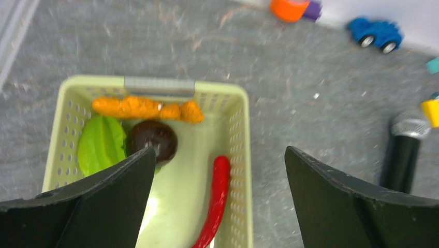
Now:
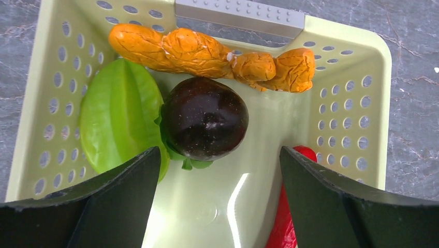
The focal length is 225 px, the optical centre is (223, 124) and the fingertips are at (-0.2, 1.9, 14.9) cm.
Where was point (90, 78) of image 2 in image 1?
[83, 127]
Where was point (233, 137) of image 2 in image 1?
[165, 151]
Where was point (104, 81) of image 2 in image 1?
[90, 128]
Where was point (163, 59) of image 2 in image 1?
[122, 113]
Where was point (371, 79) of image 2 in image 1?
[241, 110]
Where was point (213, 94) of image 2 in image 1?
[151, 129]
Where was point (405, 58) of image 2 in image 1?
[293, 91]
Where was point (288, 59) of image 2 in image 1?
[184, 106]
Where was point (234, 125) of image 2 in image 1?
[164, 144]
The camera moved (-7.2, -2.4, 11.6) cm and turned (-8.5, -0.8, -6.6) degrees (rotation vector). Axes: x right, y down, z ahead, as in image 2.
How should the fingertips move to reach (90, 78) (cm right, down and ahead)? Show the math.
Match in image 1: (83, 127)
Lens distortion: small
Without the rotation = (83, 127) rotated by (8.5, 0.8, 6.6) degrees = (88, 78)
Parallax in x = 88 - 90 = -2 px, too small to triangulate
Estimated depth ~ 16.0 cm
Right of the camera = (x - centre x) * depth / focal length = (90 - 223) * 16.0 / 225 = -9.5 cm
Down from the camera = (y - centre y) * depth / focal length = (78 - 124) * 16.0 / 225 = -3.3 cm
From the fingertips = (right, down, depth) - fingertips = (-9.5, -3.3, 16.0) - (-0.2, 1.9, 14.9) = (-9.3, -5.2, 1.1) cm
Between the fingers? no
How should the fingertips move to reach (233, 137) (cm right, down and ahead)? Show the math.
Match in image 1: (165, 151)
Lens distortion: small
Without the rotation = (165, 151) rotated by (8.5, 0.8, 6.6) degrees = (168, 111)
Parallax in x = 168 - 233 = -65 px
Pixels from centre = 168 - 223 = -55 px
Depth = (focal length * move right - pixels from centre * move ahead) / parallax = (225 * (-7.2) - (-55) * 11.6) / (-65) = (-1620 - (-638)) / (-65) = -982 / (-65) = 15.1 cm
Right of the camera = (x - centre x) * depth / focal length = (233 - 223) * 15.1 / 225 = 0.7 cm
Down from the camera = (y - centre y) * depth / focal length = (137 - 124) * 15.1 / 225 = 0.9 cm
From the fingertips = (right, down, depth) - fingertips = (0.7, 0.9, 15.1) - (-0.2, 1.9, 14.9) = (0.9, -1.0, 0.2) cm
Between the fingers? maybe
